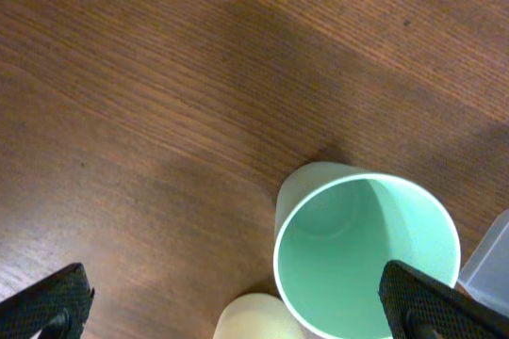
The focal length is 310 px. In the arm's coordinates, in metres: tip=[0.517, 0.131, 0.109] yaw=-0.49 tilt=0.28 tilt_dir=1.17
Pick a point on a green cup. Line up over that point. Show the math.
Green cup: pixel (360, 219)
Spot straight below the gripper: (242, 190)
Offset right in the picture: about 0.078 m
Offset up in the picture: about -0.016 m
Picture right, in the arm's axes = (cos(yaw), sin(yaw)) = (cos(-0.49), sin(-0.49)) = (0.882, -0.471)
Picture up, in the arm's axes = (-sin(yaw), cos(yaw)) = (0.471, 0.882)
Move = offset right * picture right + offset up * picture up = 0.078 * (0.882, -0.471) + (-0.016) * (0.471, 0.882) = (0.061, -0.051) m
Target = tip + move = (0.517, 0.131) + (0.061, -0.051) = (0.578, 0.080) m
Length of the move = sqrt(0.061^2 + (-0.051)^2) = 0.080 m
Lined up before the move (within 0.02 m)? 0.080 >= 0.02, so no
